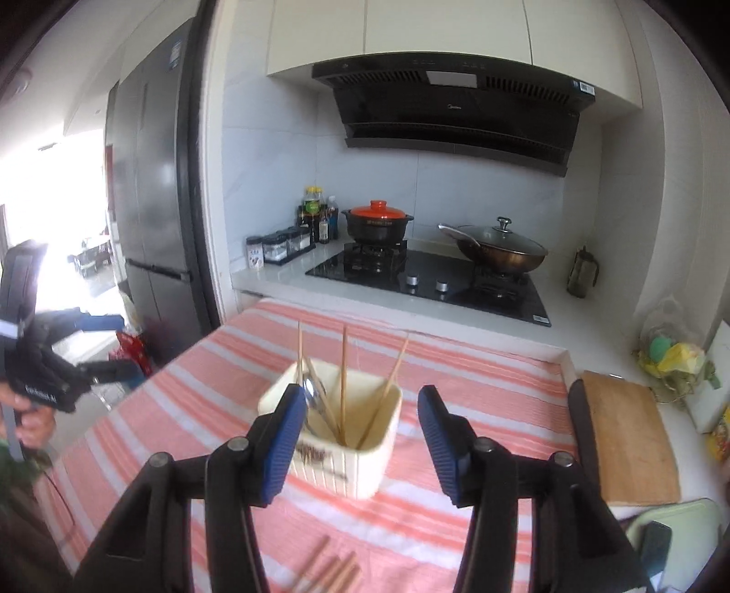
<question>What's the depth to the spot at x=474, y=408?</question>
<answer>approximately 18.7 in</answer>
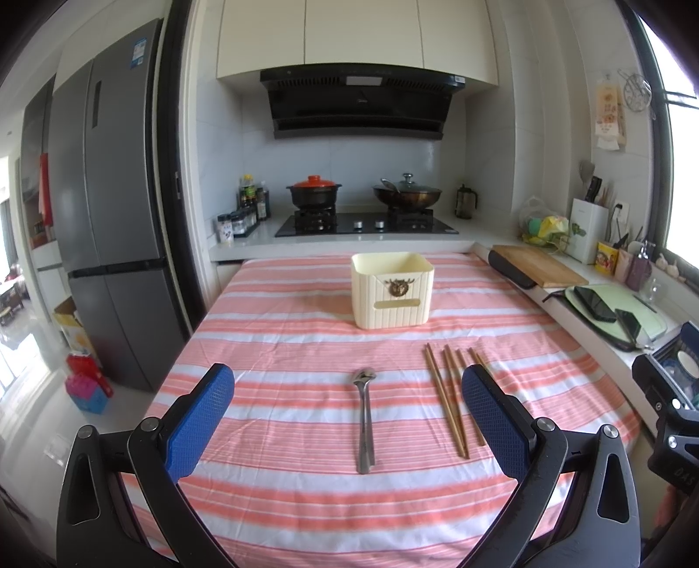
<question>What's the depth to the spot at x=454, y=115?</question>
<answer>approximately 48.3 in</answer>
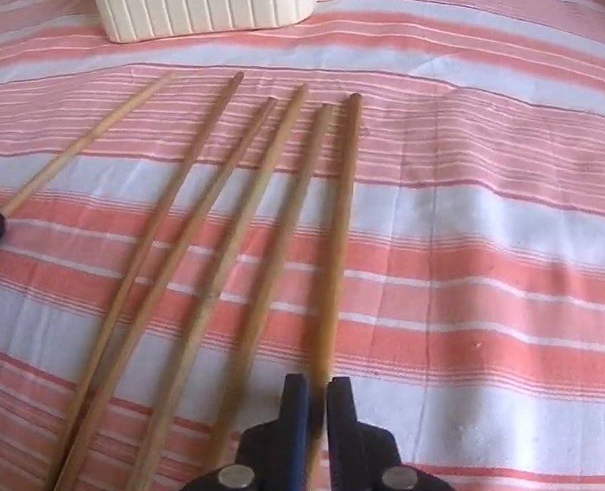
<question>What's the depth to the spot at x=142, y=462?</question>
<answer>approximately 4.7 in</answer>
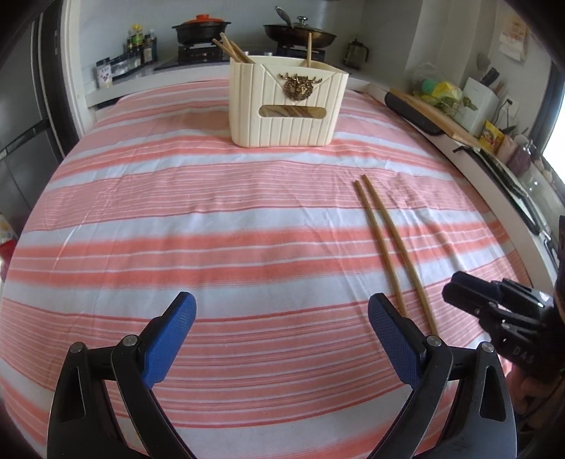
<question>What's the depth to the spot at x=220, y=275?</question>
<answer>approximately 6.8 in</answer>
